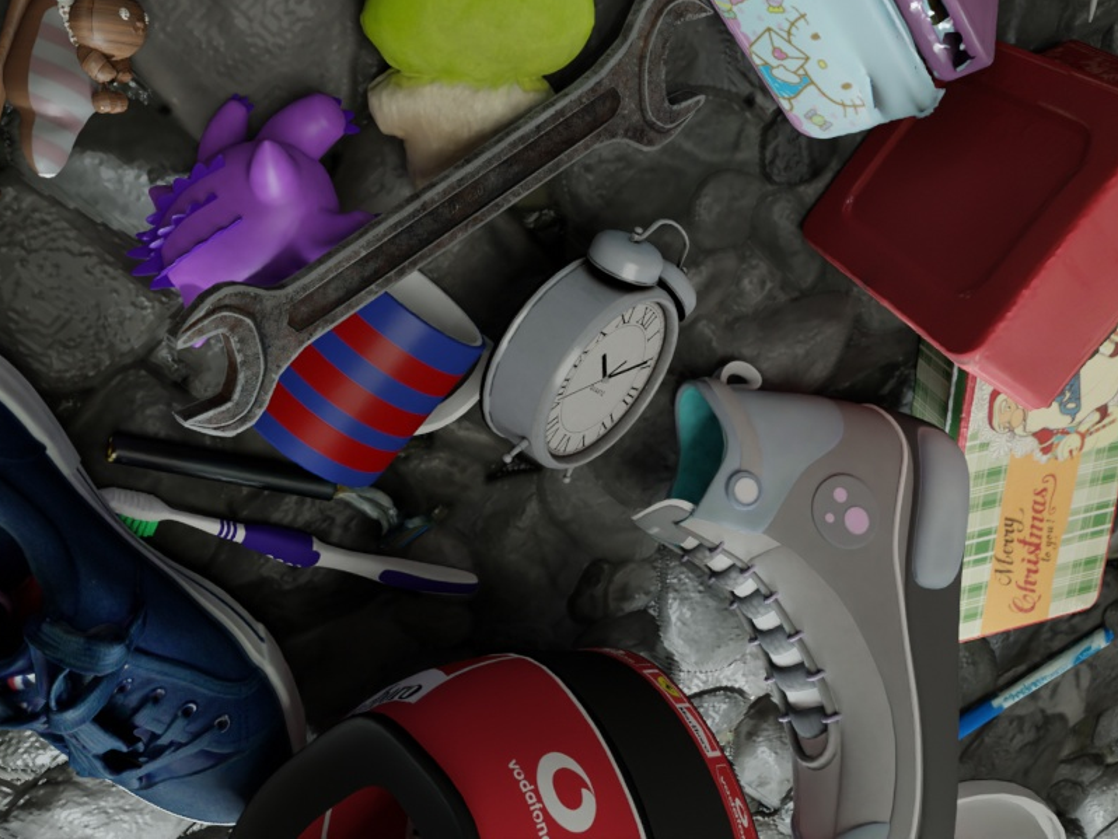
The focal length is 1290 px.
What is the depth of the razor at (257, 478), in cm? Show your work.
Edges: (111, 437), (427, 528)
Real size parallel to the image plane: about 14.7 cm
Size in the image = sqrt((427 - 111)^2 + (528 - 437)^2) = 329 px
Distance = focal length * real size / size in the image = 1290 * 14.7 / 329 = 57.6 cm
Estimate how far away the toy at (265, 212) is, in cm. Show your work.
Edges: (146, 218), (371, 218)
Real size parallel to the image plane: about 8.5 cm
Size in the image = 371 - 146 = 225 px
Distance = focal length * real size / size in the image = 1290 * 8.5 / 225 = 48.7 cm
